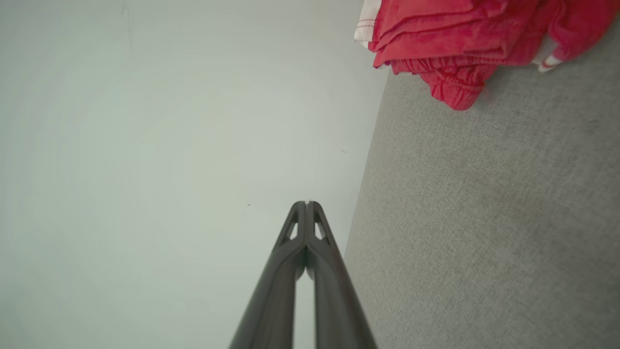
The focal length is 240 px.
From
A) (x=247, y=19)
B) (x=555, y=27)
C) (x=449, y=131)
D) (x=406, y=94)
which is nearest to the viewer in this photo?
(x=555, y=27)

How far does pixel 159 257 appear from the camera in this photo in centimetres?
59.8

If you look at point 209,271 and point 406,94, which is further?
point 209,271

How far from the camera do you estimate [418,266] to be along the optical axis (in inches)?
8.46

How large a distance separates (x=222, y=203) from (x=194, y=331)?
41.6 cm

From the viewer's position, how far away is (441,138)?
0.657 ft

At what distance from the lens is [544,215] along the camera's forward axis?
114 mm

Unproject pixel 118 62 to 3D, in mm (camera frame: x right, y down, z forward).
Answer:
(-381, -227, 467)

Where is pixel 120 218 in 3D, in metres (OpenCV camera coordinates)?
(-0.450, 0.102, 0.565)

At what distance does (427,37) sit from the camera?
130 mm

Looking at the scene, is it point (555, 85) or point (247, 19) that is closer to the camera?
point (555, 85)

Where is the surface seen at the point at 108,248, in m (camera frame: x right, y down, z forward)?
(-0.497, 0.180, 0.582)

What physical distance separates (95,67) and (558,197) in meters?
0.693

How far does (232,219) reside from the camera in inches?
22.89

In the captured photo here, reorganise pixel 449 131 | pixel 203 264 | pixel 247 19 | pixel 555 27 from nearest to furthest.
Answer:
pixel 555 27, pixel 449 131, pixel 247 19, pixel 203 264

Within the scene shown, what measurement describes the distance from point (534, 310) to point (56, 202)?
825 millimetres

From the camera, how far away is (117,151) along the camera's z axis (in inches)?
20.38

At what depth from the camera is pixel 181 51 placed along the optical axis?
1.538 ft

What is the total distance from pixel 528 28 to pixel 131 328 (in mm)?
956

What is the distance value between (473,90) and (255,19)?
461mm

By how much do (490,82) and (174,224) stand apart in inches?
25.11

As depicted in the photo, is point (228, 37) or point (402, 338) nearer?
point (402, 338)

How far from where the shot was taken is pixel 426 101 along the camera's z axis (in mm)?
228
